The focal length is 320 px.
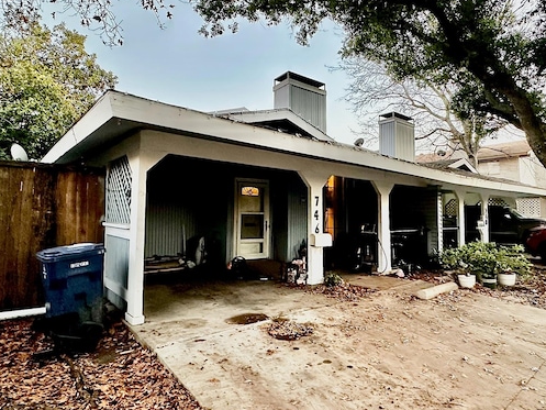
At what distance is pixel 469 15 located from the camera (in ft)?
19.9

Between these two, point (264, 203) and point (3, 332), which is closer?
point (3, 332)

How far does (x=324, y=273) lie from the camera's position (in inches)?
276

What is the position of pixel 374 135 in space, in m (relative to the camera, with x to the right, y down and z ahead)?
(6.02, -4.12, 18.17)

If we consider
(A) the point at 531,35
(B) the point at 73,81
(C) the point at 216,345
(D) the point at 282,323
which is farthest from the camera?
(B) the point at 73,81

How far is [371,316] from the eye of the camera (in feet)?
14.4

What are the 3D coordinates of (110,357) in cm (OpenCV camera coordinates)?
(-154, 145, 327)

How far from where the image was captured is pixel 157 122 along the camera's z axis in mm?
3395

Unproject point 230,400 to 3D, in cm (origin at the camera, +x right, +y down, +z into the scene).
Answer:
(-31, 144, 248)

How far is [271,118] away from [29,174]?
13.5 ft

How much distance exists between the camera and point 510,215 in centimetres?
1094

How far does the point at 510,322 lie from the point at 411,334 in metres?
1.72

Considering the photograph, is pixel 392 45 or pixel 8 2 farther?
pixel 392 45

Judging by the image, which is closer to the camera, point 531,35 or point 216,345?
point 216,345

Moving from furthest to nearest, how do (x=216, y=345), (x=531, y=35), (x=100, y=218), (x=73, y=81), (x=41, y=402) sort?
(x=73, y=81)
(x=531, y=35)
(x=100, y=218)
(x=216, y=345)
(x=41, y=402)

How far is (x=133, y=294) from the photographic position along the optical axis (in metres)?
3.98

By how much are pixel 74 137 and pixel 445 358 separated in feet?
17.5

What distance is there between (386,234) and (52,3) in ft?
23.3

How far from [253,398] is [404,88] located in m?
18.9

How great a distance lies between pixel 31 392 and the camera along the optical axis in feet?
8.78

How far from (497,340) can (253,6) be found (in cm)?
739

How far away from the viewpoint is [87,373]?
2970 millimetres

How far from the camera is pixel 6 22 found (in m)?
4.58
